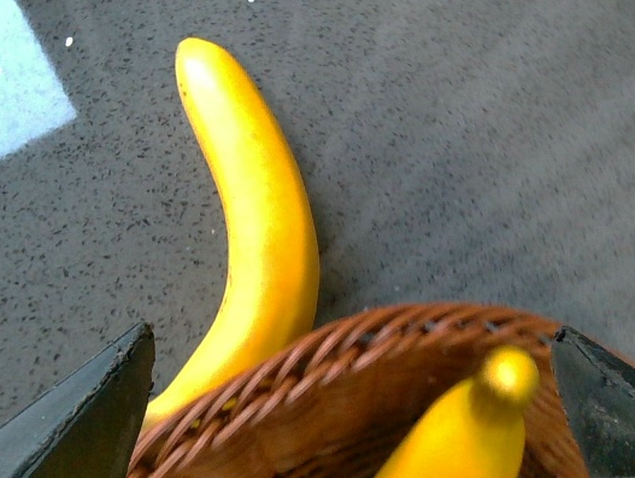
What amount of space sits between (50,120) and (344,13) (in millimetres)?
180

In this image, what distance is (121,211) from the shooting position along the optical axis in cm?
22.8

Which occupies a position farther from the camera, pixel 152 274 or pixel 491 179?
pixel 491 179

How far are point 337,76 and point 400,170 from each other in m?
0.07

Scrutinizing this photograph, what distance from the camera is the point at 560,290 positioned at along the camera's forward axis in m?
0.26

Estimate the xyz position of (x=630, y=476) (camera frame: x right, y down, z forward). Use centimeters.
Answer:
(5.2, 3.9, 8.0)

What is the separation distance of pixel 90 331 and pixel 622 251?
28.4cm

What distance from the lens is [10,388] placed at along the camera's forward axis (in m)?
0.20

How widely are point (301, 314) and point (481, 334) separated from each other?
6.8 cm

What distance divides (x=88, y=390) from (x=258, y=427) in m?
0.09

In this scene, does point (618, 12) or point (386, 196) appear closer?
point (386, 196)

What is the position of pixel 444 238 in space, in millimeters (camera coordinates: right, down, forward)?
(67, 0, 254)

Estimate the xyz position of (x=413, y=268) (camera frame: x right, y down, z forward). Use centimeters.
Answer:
(4.9, 1.5, 24.4)

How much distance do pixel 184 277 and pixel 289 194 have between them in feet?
0.21

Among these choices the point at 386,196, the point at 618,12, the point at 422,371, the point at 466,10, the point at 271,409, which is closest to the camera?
the point at 271,409

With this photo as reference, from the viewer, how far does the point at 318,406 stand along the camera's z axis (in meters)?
0.17

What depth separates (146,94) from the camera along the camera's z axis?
25.0cm

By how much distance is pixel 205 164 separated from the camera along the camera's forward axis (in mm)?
244

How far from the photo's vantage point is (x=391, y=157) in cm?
26.5

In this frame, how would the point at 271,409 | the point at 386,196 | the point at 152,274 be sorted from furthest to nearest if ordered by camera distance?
the point at 386,196 → the point at 152,274 → the point at 271,409

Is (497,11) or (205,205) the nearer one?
(205,205)

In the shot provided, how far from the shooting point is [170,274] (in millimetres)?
223

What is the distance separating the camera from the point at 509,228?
0.26 metres
